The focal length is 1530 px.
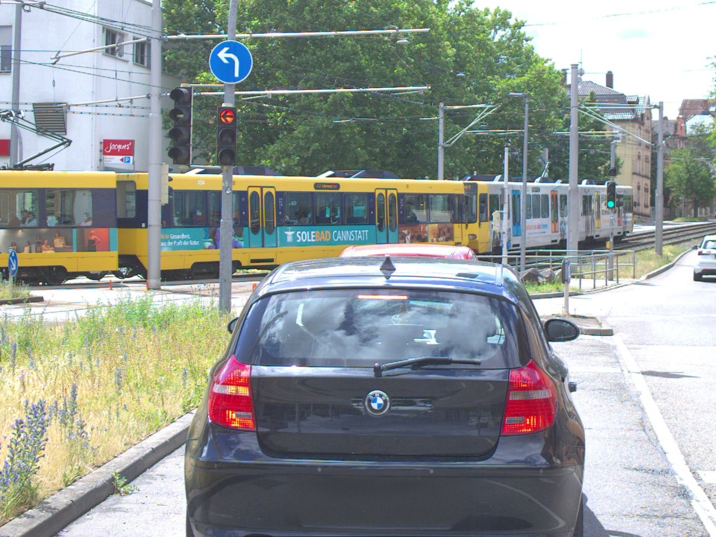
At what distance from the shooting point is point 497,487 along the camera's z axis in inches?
236

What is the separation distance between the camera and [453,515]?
19.3 feet

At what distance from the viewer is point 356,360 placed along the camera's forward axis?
665 cm

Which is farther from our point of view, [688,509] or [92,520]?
[688,509]

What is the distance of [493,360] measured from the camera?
7.43 meters

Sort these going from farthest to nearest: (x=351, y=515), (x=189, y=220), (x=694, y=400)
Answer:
(x=189, y=220)
(x=694, y=400)
(x=351, y=515)

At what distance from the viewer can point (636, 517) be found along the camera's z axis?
336 inches

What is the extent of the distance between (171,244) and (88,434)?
32.7 m

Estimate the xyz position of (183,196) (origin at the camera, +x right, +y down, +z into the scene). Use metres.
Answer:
(-4.85, -1.98, 42.51)

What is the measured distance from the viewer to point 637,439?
12.0 metres

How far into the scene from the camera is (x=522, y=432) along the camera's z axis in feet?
19.9

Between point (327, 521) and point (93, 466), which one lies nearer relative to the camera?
point (327, 521)

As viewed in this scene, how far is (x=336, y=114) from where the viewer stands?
72.8 meters

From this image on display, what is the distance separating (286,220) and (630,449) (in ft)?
134

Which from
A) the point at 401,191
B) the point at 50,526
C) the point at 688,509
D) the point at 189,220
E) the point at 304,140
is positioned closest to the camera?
the point at 50,526

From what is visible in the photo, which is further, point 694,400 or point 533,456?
point 694,400

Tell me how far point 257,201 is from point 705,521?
42486 mm

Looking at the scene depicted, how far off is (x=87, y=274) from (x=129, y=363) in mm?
33338

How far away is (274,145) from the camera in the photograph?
78.2 metres

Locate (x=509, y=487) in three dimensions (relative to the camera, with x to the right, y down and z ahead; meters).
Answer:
(0.59, 0.84, 5.96)

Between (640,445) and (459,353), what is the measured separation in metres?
5.34

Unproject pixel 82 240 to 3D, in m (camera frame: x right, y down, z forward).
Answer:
(-8.24, -0.85, 45.72)

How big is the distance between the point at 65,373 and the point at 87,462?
566cm
